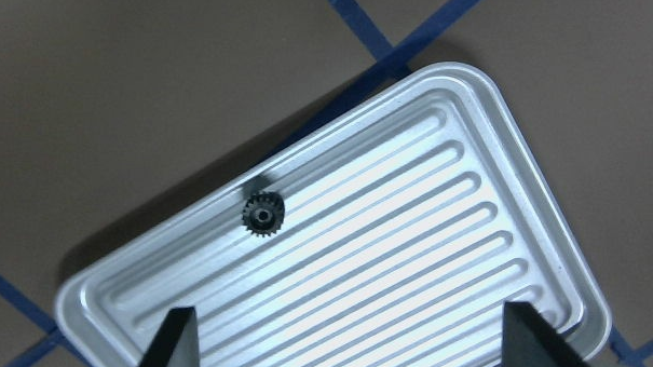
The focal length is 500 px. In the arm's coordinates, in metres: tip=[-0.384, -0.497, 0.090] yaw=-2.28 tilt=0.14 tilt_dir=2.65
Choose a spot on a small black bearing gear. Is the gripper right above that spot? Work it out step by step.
Small black bearing gear: at (262, 213)
Going straight down, the gripper lands at: (326, 197)
Error right in the picture ~ -0.032 m
Error up in the picture ~ -0.004 m
Picture right, in the arm's axes = (cos(yaw), sin(yaw)) = (cos(-2.28), sin(-2.28)) = (-0.651, -0.759)
Picture up, in the arm's axes = (-sin(yaw), cos(yaw)) = (0.759, -0.651)
Move = error right * picture right + error up * picture up = -0.032 * (-0.651, -0.759) + (-0.004) * (0.759, -0.651) = (0.018, 0.027) m
New position = tip + move = (-0.384, -0.497) + (0.018, 0.027) = (-0.366, -0.470) m
Length of the move = sqrt(0.018**2 + 0.027**2) = 0.032 m
Lined up (within 0.02 m)? 0.032 >= 0.02, so no
